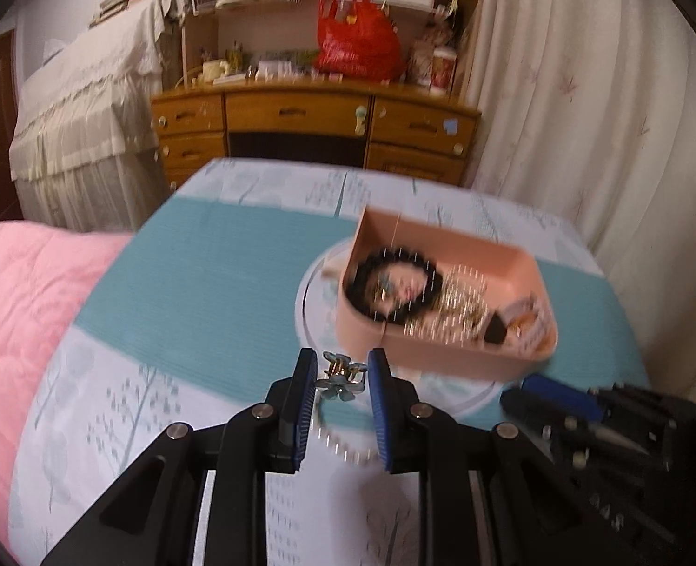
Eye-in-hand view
<question>Identify whichever of the spot at pixel column 209, row 82 and the spot at pixel column 396, row 487 lies farther from the camera.</question>
<answer>Checking the spot at pixel column 209, row 82 against the spot at pixel column 396, row 487, the farther from the camera turns out to be the spot at pixel column 209, row 82.</answer>
<question>Tell me which of the spot at pixel column 139, row 219 and the spot at pixel column 549, row 84 is more distant from the lens.</question>
<answer>When the spot at pixel column 139, row 219 and the spot at pixel column 549, row 84 are compared by camera distance, the farther is the spot at pixel column 139, row 219.</answer>
<question>Quick one: depth of the spot at pixel column 240, row 347? Answer in centimeters.</question>
<answer>Looking through the camera, the spot at pixel column 240, row 347 is about 20.6cm away.</answer>
<question>Camera-to-spot at pixel column 256, row 442 range? Answer in centimeters.</question>
<answer>The range from the camera to the spot at pixel column 256, row 442 is 6.3cm.</answer>
<question>What is the depth value of the spot at pixel column 392, row 295? Answer in centimeters.</question>
<answer>Seen from the camera, the spot at pixel column 392, row 295 lies at a depth of 25.6cm.</answer>
<question>I'm wondering how far the spot at pixel column 256, row 442 is from the spot at pixel column 240, row 347. Answer in centimeters.</question>
<answer>As the crow flies, the spot at pixel column 240, row 347 to the spot at pixel column 256, row 442 is 15.4cm.</answer>
<question>How far is the spot at pixel column 209, row 82 located from the spot at pixel column 139, row 219? Answer in centimeters.</question>
<answer>distance from the spot at pixel column 209, row 82 to the spot at pixel column 139, row 219 is roughly 69.3cm</answer>
